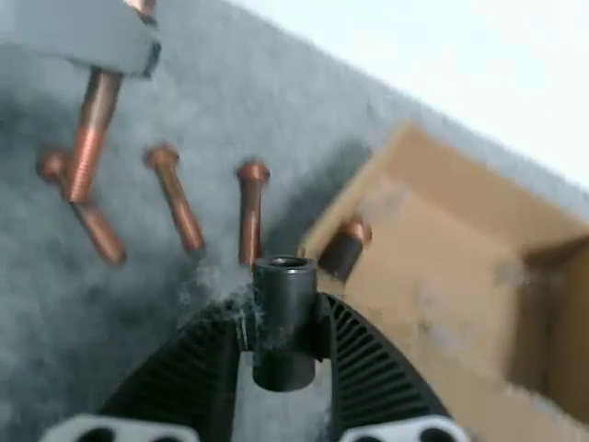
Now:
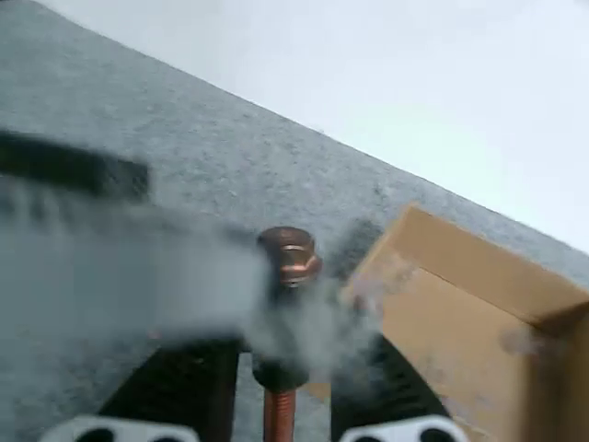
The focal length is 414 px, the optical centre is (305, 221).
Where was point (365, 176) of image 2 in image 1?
[358, 92]
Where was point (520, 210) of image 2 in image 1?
[520, 138]
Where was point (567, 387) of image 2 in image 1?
[558, 320]
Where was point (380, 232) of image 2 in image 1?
[371, 152]
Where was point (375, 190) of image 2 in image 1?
[368, 107]
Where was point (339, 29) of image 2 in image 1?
out of view
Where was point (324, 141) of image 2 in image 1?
[314, 51]
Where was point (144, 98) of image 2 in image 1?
out of view
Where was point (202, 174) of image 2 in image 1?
[173, 77]
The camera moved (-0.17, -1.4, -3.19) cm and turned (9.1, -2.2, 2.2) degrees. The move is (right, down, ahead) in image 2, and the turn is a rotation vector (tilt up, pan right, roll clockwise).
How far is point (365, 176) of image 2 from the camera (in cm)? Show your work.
In image 1: (358, 92)
Lens distortion: small
Corrected for the turn = (358, 92) rotated by (-9.1, 2.2, -2.2) degrees = (368, 159)
Shift in y = 159 - 176 = -17 px
Pixels from centre = 159 - 221 = -62 px
Depth = (focal length * move down - pixels from centre * move ahead) / shift = (414 * (-1.4) - (-62) * (-3.19)) / (-17) = (-579.6 - 197.78) / (-17) = -777.38 / (-17) = 45.7 cm
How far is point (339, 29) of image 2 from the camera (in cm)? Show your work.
In image 1: out of view, so can't triangulate
Depth ≈ 46.0 cm
